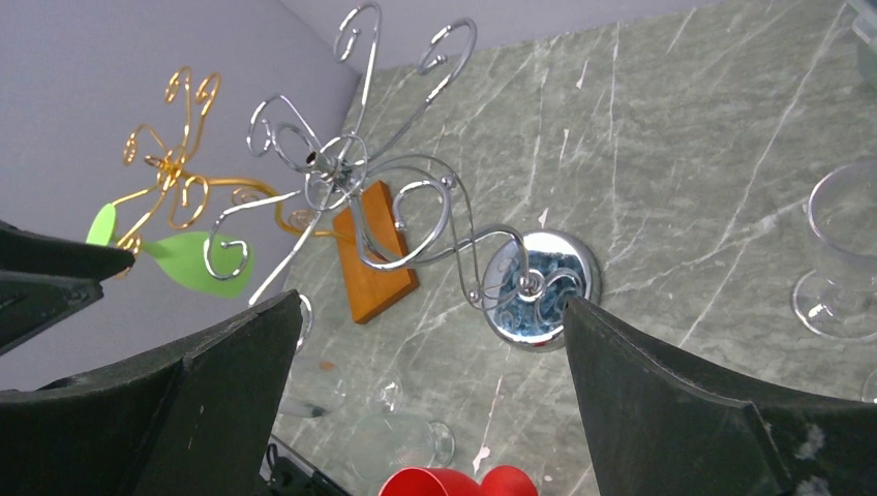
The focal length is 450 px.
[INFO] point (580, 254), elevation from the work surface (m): 0.018
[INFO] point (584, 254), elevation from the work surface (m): 0.016
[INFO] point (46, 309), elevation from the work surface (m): 0.412
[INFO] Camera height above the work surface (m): 0.486
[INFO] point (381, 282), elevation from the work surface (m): 0.021
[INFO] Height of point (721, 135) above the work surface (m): 0.000
